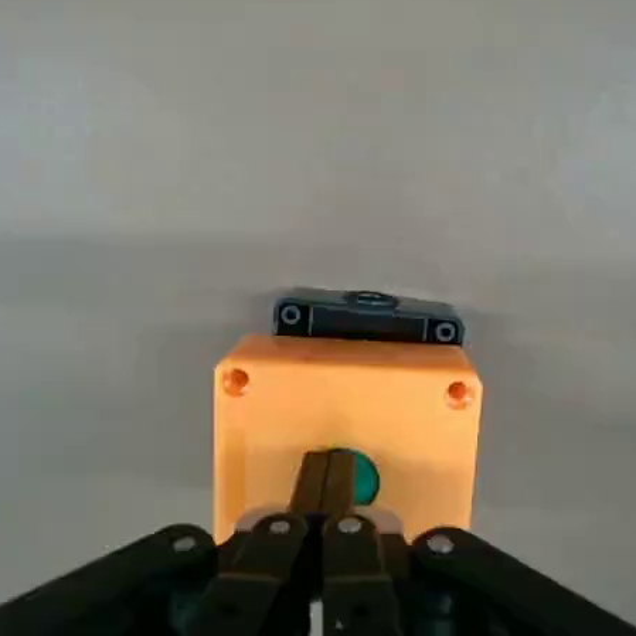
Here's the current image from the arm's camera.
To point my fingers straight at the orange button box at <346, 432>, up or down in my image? up
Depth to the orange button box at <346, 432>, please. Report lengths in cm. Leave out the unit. 15.9
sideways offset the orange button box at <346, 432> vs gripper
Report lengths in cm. 0.4 to the right
